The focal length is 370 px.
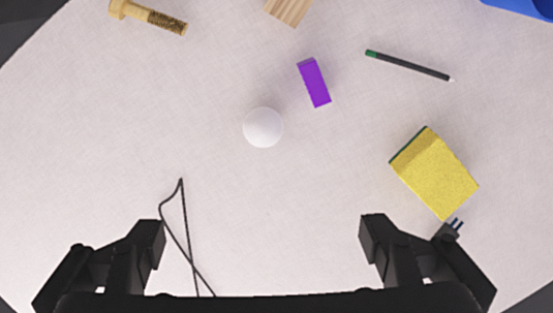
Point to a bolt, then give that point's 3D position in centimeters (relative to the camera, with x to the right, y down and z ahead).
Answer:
(142, 12), at (-13.3, -14.4, 33.4)

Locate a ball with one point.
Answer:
(263,127)

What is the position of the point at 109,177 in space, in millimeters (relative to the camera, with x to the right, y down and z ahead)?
(-208, 24, 427)

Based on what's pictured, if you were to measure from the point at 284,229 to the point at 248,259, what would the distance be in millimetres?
68

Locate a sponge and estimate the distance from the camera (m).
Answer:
(433, 173), 0.399 m

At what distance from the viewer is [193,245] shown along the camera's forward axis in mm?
471

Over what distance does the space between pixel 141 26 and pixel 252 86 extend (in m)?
0.138

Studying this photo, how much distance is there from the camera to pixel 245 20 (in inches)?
14.34

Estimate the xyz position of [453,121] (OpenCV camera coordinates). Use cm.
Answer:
(21.6, -4.5, 41.6)

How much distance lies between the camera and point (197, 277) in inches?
19.44

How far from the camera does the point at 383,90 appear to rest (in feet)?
1.310

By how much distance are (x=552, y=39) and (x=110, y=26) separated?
541 mm

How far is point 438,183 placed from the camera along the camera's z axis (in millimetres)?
405

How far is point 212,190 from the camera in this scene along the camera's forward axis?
0.440 metres

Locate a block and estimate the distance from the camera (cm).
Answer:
[314, 82], 36.9 cm

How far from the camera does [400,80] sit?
1.295 feet

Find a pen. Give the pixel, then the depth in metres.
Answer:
(408, 65), 0.381 metres

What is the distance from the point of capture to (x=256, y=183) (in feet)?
1.439
